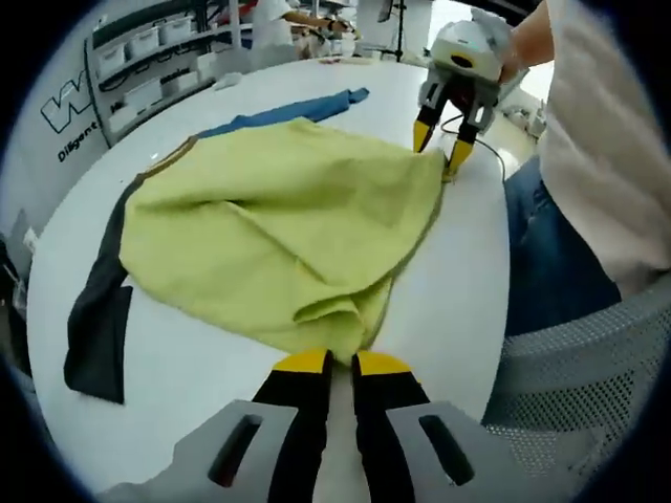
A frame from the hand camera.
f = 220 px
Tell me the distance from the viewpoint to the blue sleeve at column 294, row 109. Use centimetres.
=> It's about 35.9 cm away.
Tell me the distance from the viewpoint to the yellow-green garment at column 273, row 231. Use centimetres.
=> Around 17.2 cm.
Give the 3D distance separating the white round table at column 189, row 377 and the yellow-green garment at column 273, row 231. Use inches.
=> I get 5.1 in.
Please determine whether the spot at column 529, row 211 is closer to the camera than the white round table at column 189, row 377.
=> no
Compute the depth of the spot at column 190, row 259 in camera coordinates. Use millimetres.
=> I'd estimate 160 mm.
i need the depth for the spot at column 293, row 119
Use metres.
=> About 0.317 m.
